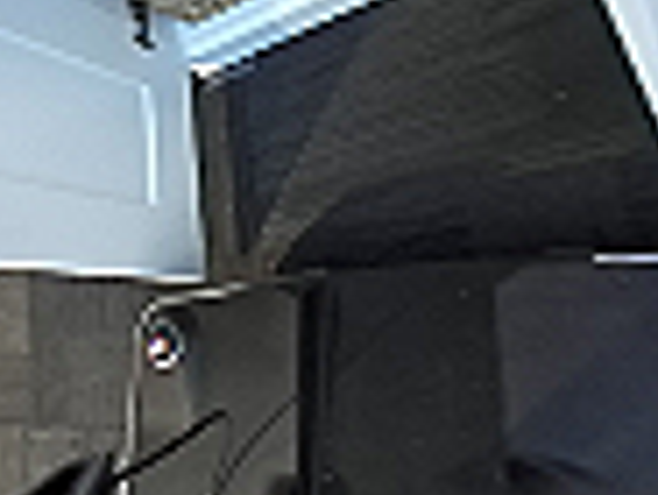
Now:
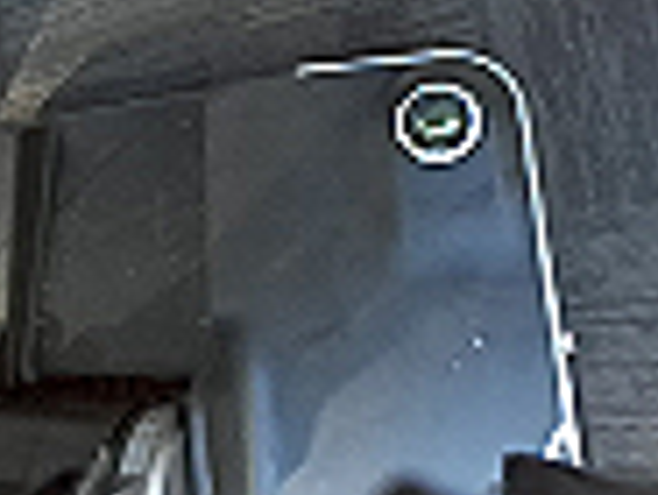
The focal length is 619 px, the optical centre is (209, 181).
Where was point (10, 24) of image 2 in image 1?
[265, 166]
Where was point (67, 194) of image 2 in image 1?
[345, 353]
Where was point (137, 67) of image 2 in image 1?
[388, 210]
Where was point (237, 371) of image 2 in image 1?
out of view
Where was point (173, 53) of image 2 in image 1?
[425, 198]
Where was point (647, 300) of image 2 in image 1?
out of view
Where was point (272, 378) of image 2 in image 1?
out of view
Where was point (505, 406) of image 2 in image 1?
out of view
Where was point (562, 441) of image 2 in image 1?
out of view
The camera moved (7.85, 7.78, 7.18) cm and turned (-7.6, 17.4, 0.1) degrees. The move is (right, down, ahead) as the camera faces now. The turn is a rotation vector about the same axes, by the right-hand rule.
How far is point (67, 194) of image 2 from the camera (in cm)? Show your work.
In image 1: (345, 353)
Lens distortion: small
Corrected for the turn = (345, 353) rotated by (7.6, -17.4, -0.1) degrees = (154, 264)
Shift in x = 154 - 67 = 87 px
Pixels from centre = 154 - 209 = -55 px
Depth = (focal length * move right - pixels from centre * move ahead) / shift = (619 * 7.85 - (-55) * 7.18) / 87 = (4859.15 - (-394.9)) / 87 = 5254.05 / 87 = 60.4 cm
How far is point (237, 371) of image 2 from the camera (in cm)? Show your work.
In image 1: out of view, so can't triangulate
Estimated depth ~ 46.0 cm
